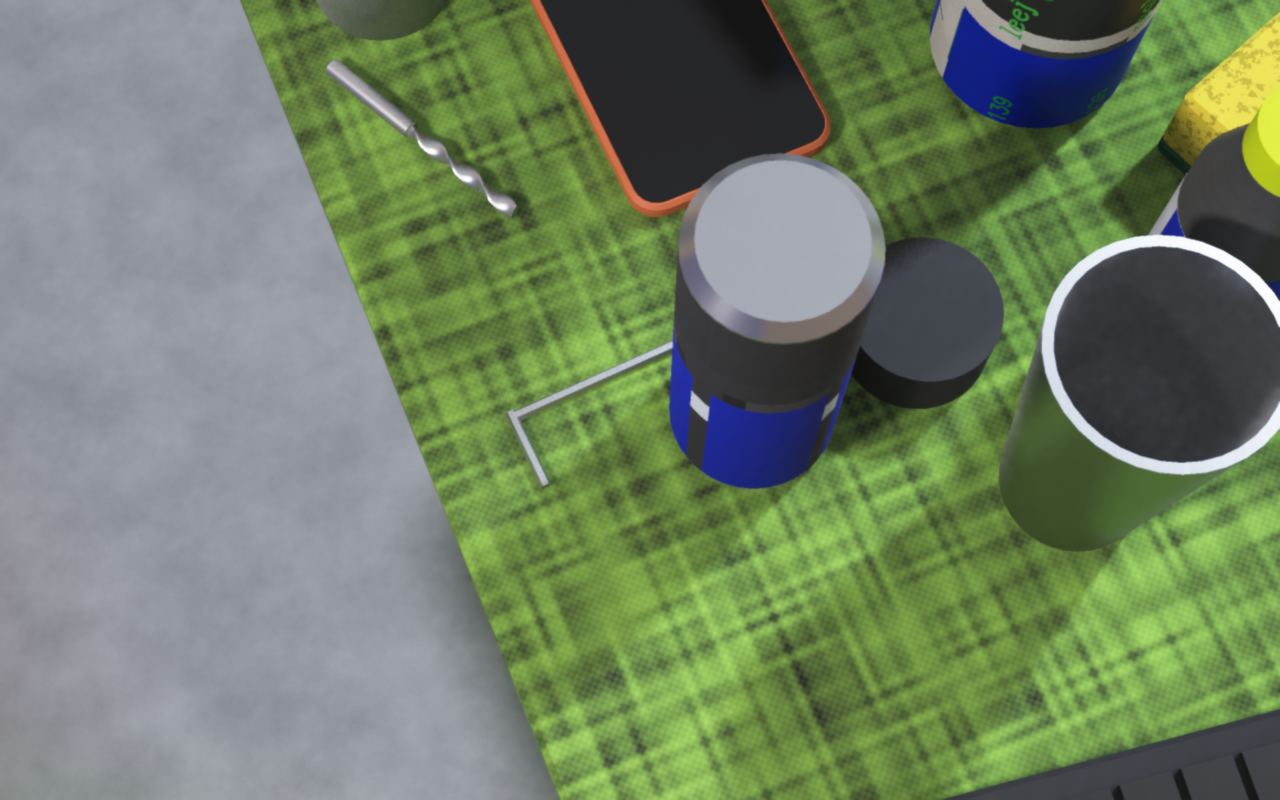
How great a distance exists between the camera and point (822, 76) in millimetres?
631

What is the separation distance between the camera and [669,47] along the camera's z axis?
0.626m

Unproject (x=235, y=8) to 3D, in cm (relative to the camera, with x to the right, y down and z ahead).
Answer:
(-30.8, -29.8, 139.1)

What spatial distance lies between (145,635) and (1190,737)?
33.41 inches

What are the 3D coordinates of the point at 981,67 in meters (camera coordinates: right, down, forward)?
(0.112, -0.109, 0.597)

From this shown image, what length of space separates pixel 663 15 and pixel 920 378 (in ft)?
0.530

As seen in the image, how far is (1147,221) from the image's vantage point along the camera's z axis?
613 millimetres

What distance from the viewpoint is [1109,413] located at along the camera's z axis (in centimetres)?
57.6

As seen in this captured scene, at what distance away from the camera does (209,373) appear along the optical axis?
1.291 metres

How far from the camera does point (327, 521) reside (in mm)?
1255

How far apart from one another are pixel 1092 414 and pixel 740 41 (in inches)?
6.85

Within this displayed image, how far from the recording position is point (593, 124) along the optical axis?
61.8 centimetres

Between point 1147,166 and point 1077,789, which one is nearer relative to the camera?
point 1077,789

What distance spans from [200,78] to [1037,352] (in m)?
1.012

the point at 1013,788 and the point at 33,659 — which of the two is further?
the point at 33,659

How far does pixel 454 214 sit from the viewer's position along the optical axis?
613 mm

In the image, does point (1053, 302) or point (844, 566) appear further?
point (844, 566)
